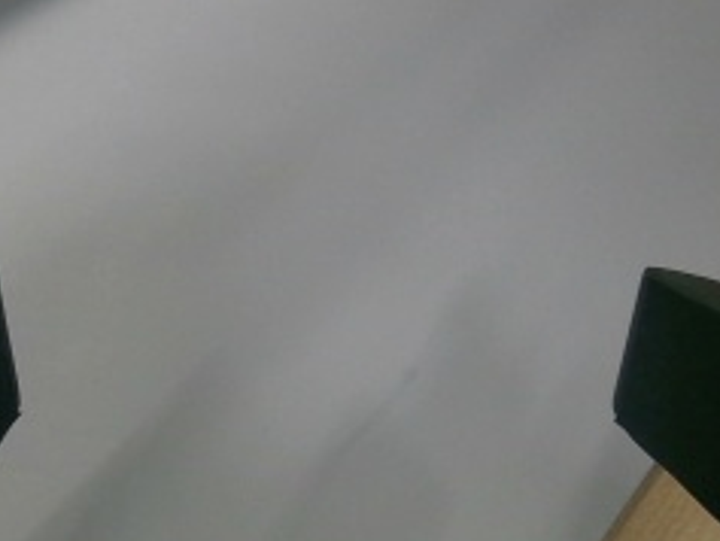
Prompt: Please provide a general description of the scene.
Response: A mostly empty, pale grey surface fills the view. Dark gripper fingers intrude at the left and right edges, and a piece of something light brown, resembling wood, is visible in the lower right corner.

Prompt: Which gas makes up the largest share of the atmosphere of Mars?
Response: Carbon dioxide makes up the largest share of the Martian atmosphere.

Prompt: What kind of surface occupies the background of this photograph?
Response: The background is a plain, pale grey surface with faint, soft shadows across it.

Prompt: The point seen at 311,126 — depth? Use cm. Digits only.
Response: 17.1

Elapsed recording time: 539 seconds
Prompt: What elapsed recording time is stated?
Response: 539 seconds

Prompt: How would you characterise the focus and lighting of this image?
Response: The image is rather soft and blurry, with dim, diffuse lighting and faint shadows.

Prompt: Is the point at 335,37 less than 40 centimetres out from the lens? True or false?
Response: true

